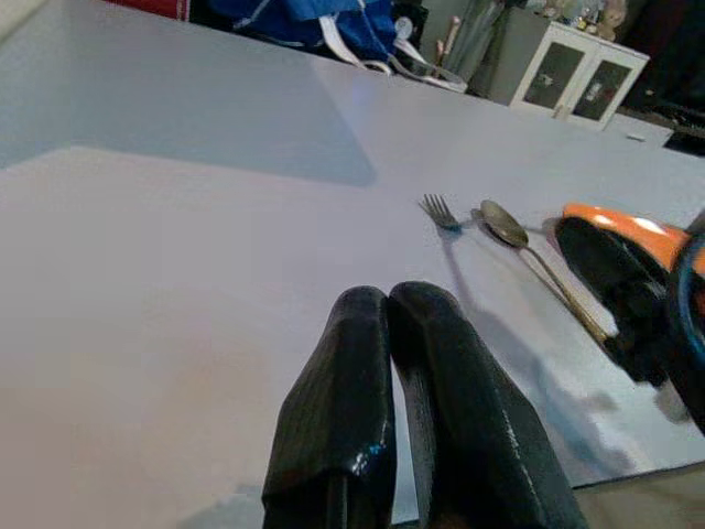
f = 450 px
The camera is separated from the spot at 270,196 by 334 millimetres.
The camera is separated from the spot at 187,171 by 326 millimetres.
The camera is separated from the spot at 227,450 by 173 millimetres.
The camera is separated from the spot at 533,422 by 66 millimetres.
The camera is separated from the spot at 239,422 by 182 millimetres.
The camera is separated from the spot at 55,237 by 235 millimetres.
